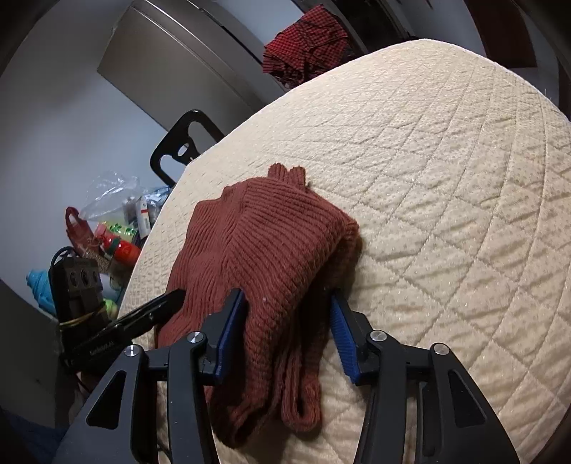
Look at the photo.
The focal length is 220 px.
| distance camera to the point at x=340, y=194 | 168 mm. |
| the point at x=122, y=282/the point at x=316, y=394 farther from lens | The point at x=122, y=282. |
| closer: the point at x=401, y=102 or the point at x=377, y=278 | The point at x=377, y=278. |
